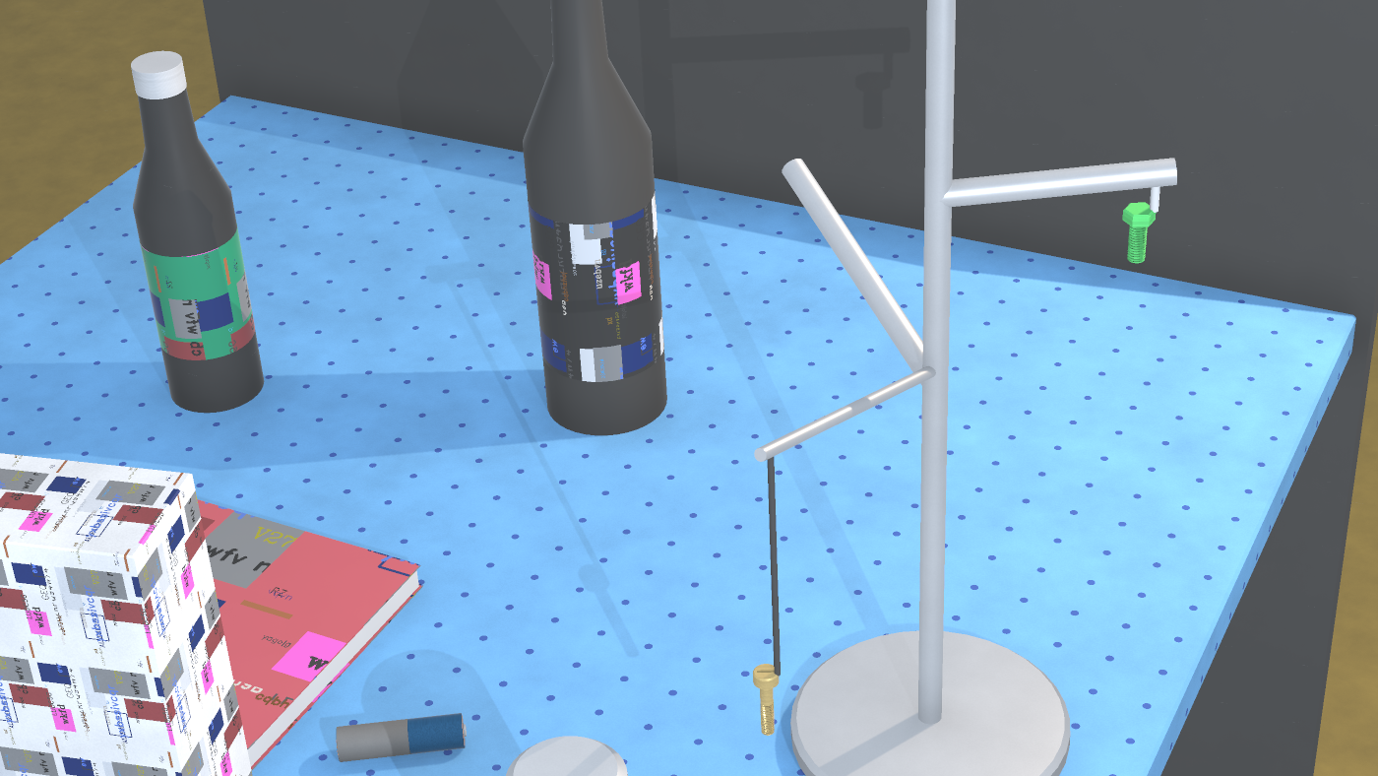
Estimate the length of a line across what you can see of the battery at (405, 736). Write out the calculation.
Real size ≈ 6.6 cm
Opposite edges: (337, 744), (465, 730)
Apparent size = √((465 − 337)² + (744 − 730)²) = 129 px
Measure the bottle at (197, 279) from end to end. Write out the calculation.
Real size ≈ 23.6 cm
Opposite edges: (153, 52), (223, 411)
Apparent size = √((223 − 153)² + (411 − 52)²) = 366 px
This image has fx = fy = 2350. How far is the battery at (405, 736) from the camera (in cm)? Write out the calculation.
Depth = focal length × real size / apparent size = 2350 × 6.6 / 129 = 120.2 cm
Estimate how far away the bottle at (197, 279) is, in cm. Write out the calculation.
Depth = focal length × real size / apparent size = 2350 × 23.6 / 366 = 151.5 cm
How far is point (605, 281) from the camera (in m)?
1.39
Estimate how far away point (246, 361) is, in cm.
149.0
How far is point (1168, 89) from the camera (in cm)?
150.3
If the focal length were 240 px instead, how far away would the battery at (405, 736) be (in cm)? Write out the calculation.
Depth = focal length × real size / apparent size = 240 × 6.6 / 129 = 12.3 cm
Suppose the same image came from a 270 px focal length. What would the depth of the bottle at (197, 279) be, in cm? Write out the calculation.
Depth = focal length × real size / apparent size = 270 × 23.6 / 366 = 17.4 cm
